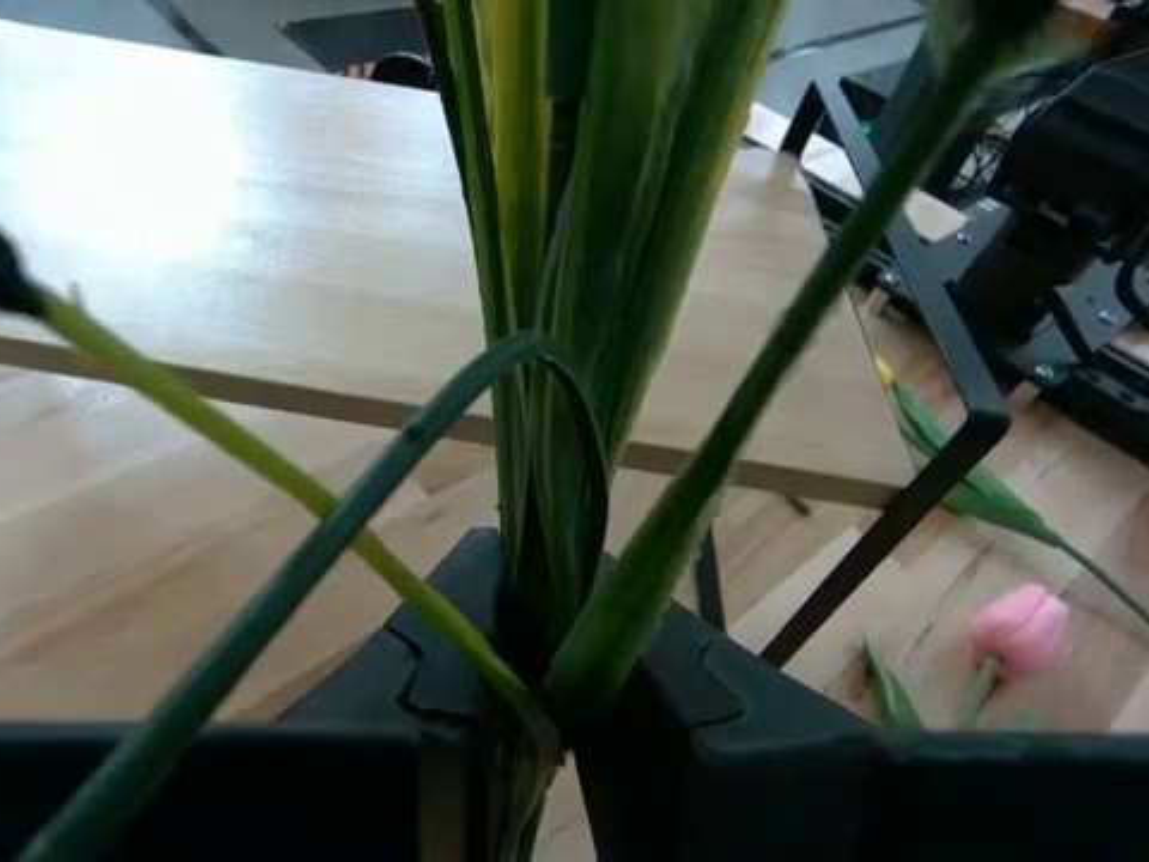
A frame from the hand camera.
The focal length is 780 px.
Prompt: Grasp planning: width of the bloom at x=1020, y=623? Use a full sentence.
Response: The span of the bloom at x=1020, y=623 from edge to edge is 40 mm.

